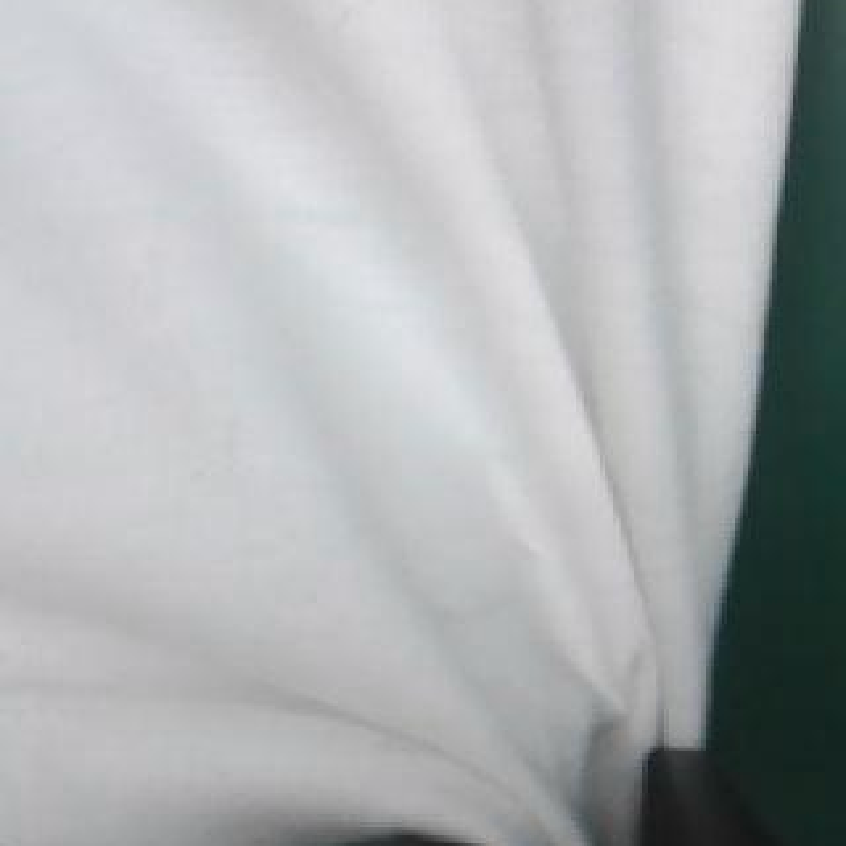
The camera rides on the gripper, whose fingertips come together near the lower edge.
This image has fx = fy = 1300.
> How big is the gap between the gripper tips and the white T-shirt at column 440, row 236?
about 2.6 in
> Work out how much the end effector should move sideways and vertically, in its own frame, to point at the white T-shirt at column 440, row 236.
left by 0.6 in and up by 1.9 in
